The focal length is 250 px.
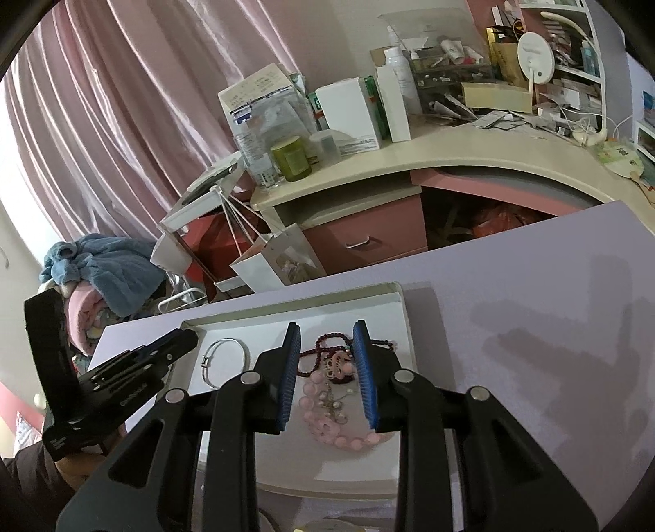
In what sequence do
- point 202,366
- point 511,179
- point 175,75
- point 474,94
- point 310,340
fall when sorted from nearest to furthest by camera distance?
1. point 310,340
2. point 202,366
3. point 511,179
4. point 474,94
5. point 175,75

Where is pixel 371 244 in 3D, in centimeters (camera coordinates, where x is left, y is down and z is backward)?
(-12.1, -5.9, -67.7)

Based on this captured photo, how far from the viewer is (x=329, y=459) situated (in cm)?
16.0

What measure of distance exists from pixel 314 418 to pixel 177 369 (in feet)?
0.677

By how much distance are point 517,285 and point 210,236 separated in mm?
707

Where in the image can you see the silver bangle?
(227, 360)

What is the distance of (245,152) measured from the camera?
1.700 ft

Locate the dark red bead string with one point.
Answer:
[328, 340]

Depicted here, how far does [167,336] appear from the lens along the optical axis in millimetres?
193

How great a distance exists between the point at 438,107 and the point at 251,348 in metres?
0.723

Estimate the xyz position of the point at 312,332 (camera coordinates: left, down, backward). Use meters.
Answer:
(0.015, 0.068, -0.256)

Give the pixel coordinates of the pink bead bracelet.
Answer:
[328,426]

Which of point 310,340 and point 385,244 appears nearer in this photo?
point 310,340

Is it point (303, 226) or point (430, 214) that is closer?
point (303, 226)

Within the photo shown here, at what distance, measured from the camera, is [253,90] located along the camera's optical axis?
546mm

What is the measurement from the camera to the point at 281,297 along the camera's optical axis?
0.314 meters

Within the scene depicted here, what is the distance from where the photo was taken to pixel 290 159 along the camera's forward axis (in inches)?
21.27

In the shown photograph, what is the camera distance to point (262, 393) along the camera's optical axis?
7.4cm

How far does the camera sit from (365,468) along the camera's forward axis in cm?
14.6

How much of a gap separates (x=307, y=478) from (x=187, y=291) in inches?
29.55
